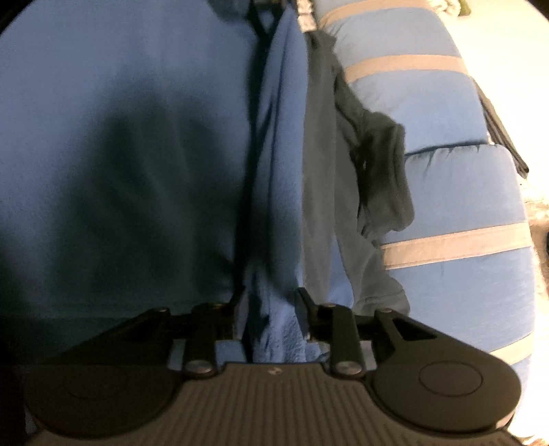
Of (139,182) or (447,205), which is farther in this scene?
(447,205)

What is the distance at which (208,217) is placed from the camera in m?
0.160

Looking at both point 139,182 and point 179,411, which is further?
point 139,182

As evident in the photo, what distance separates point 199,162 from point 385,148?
261 mm

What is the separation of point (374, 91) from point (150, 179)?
0.429 meters

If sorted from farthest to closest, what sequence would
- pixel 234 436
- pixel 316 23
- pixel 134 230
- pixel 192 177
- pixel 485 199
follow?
pixel 316 23 > pixel 485 199 > pixel 192 177 > pixel 134 230 > pixel 234 436

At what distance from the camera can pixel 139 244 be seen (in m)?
0.129

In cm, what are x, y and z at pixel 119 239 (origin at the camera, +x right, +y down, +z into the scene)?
(-8.7, 0.2, 12.1)

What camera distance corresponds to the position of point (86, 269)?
106 millimetres

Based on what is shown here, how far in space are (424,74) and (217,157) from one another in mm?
444

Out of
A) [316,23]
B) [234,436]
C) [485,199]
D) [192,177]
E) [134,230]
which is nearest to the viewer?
[234,436]

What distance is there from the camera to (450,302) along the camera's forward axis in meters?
0.317

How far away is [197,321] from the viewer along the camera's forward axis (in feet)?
0.267

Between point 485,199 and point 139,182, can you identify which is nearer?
point 139,182

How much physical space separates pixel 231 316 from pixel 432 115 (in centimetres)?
46.5

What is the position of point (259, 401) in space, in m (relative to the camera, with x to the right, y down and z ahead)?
(-0.004, 0.034, 0.045)

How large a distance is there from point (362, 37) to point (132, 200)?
1.761 feet

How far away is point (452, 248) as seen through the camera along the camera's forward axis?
1.078 feet

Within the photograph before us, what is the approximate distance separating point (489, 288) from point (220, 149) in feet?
1.365

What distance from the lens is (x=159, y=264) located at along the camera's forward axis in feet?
0.444

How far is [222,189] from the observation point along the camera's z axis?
6.57 inches

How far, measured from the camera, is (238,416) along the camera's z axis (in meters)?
0.041

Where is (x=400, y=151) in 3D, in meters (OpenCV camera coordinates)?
(0.166, -0.115, 0.305)
